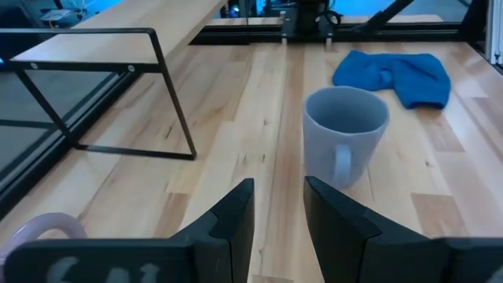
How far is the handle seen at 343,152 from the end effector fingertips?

0.153 m

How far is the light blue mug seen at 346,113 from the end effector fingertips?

0.234 m

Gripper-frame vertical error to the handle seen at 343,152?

down by 0.034 m

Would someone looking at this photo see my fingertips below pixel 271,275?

no

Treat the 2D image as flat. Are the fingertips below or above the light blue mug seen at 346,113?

below

